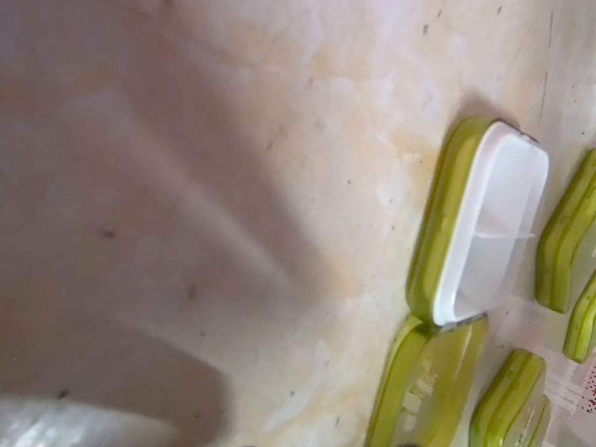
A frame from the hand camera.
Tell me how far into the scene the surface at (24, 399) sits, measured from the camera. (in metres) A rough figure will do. About 0.07m
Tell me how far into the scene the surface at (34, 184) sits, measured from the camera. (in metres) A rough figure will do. About 0.06m
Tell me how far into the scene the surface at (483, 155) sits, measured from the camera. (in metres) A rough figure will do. About 0.13m
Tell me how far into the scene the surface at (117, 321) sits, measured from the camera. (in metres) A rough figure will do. About 0.08m
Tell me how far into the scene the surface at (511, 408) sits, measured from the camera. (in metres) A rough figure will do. About 0.25m
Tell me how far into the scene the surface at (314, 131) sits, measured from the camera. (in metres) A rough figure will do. About 0.10m
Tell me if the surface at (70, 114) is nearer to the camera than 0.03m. No
